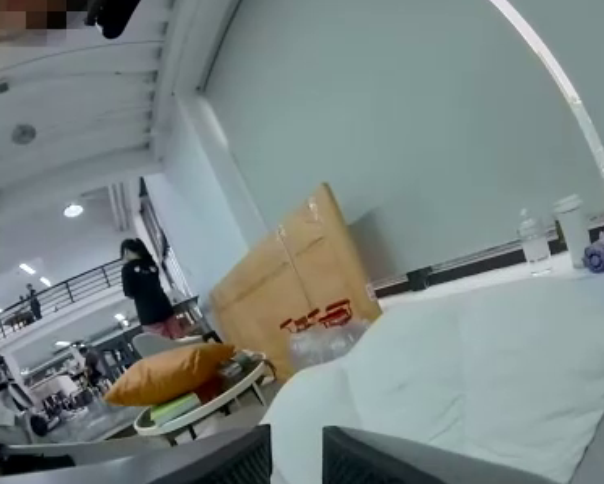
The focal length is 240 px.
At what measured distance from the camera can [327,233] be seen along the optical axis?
3.769ft

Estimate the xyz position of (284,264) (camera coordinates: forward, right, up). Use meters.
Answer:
(1.463, -0.107, -0.134)

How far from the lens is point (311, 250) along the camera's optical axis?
1255mm

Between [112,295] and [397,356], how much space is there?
8.211 m

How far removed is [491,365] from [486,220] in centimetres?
78.0

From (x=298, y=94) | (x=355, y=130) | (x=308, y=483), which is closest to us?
(x=308, y=483)

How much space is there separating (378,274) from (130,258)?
2212 millimetres

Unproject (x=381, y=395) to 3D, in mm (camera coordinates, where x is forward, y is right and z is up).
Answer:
(369, 149, -270)

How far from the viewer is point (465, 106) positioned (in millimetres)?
821

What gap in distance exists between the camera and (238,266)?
6.353 feet

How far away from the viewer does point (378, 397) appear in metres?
0.372

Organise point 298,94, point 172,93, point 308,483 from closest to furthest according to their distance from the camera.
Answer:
point 308,483 < point 298,94 < point 172,93

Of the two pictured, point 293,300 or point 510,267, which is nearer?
point 510,267

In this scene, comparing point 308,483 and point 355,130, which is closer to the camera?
point 308,483

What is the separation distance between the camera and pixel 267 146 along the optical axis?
171.2cm

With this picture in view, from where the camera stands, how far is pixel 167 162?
277.0 cm

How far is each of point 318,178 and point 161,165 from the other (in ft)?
8.128

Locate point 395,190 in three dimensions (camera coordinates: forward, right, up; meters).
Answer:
(1.123, 0.431, 0.251)

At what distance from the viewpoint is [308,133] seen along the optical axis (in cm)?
142.3

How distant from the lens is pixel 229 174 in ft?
6.506

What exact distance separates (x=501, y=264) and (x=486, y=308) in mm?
763

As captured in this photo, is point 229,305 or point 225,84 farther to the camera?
point 229,305

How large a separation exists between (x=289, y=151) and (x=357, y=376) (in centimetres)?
143.6
